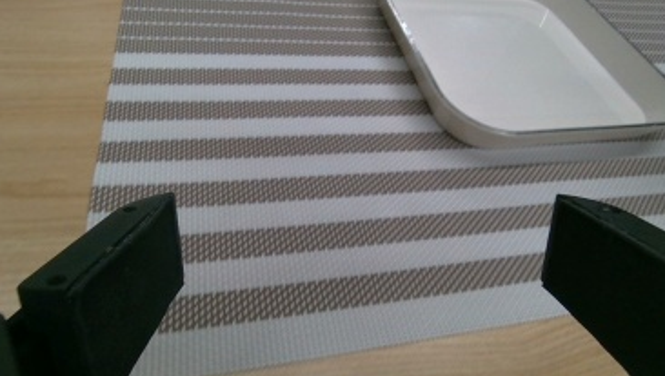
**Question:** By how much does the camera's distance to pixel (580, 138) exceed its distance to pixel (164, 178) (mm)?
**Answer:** 47

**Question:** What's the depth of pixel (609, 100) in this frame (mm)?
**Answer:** 239

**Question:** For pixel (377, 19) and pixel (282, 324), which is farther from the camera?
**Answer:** pixel (377, 19)

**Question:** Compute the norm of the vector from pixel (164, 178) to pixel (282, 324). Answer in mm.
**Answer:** 73

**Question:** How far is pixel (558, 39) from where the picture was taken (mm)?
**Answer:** 271

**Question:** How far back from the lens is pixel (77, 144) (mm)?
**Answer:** 155

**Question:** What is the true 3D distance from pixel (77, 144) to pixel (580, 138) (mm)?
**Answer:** 232

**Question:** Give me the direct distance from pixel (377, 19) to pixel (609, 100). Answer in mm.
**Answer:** 150

